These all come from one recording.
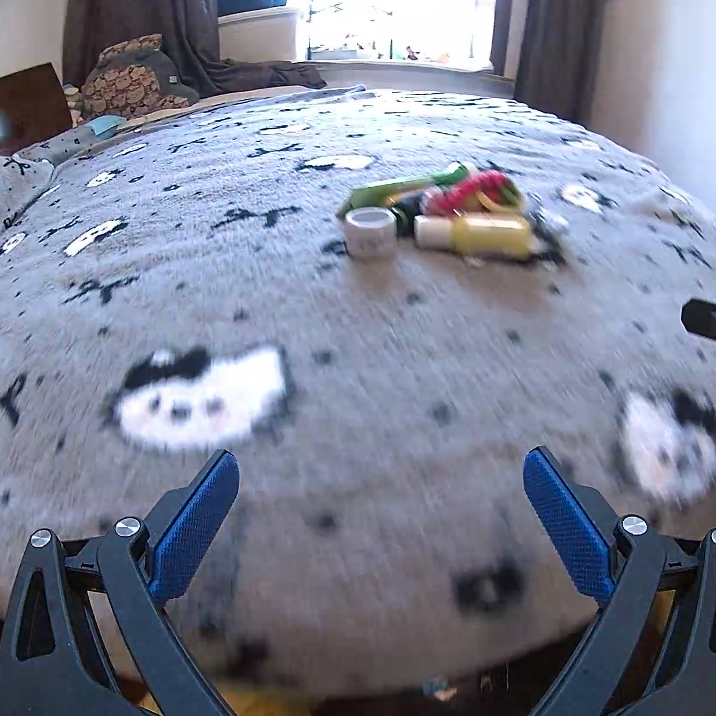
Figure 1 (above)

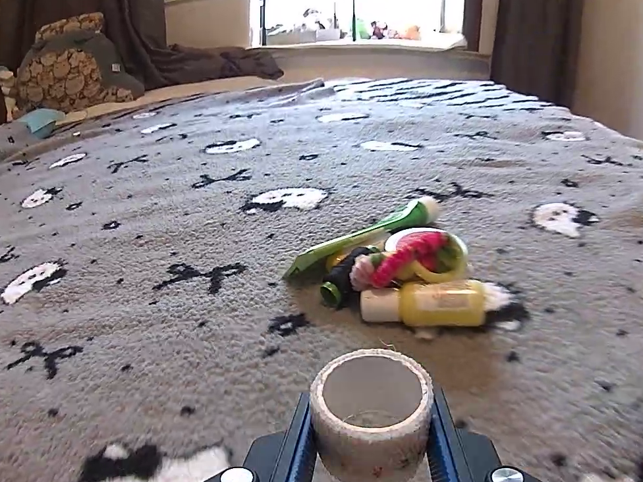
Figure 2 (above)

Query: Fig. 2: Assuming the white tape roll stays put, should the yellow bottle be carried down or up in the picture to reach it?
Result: down
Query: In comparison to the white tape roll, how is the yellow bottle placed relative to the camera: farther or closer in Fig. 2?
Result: farther
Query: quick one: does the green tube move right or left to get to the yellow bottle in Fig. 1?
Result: right
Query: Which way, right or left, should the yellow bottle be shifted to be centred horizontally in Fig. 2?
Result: left
